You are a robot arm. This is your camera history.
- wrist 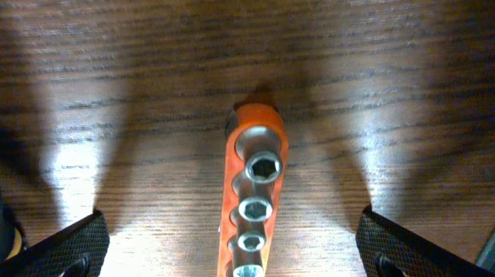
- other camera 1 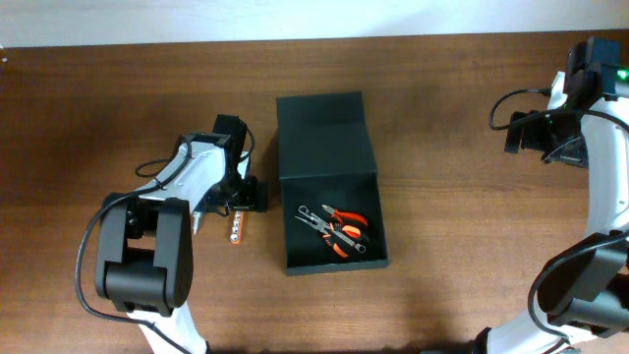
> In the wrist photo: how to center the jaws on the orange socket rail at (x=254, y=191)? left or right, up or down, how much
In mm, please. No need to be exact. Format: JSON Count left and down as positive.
{"left_mm": -6, "down_mm": -31}
